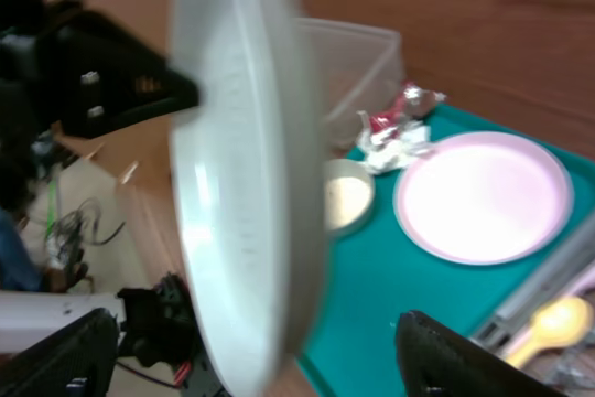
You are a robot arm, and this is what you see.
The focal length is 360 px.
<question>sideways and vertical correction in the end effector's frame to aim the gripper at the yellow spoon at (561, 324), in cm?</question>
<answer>27 right / 16 down</answer>
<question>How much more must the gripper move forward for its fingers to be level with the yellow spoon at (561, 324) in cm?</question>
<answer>17</answer>
